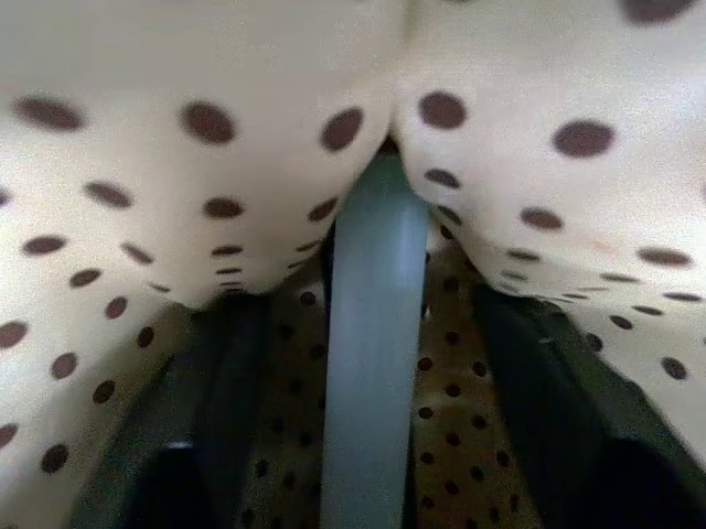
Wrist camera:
Seen from the camera, the spot at pixel (444, 276) lies at a depth of 4.2in.
Relative to the camera, the pale grey-green marker at (373, 364) sits at a depth of 3.4in.
The distance from the camera to the spot at pixel (254, 293) comes out to 3.4in.
distance from the pale grey-green marker at (373, 364) to the spot at pixel (44, 407) is roughly 2.2in
Seen from the camera, the spot at pixel (403, 225) lies at a depth of 3.2in.
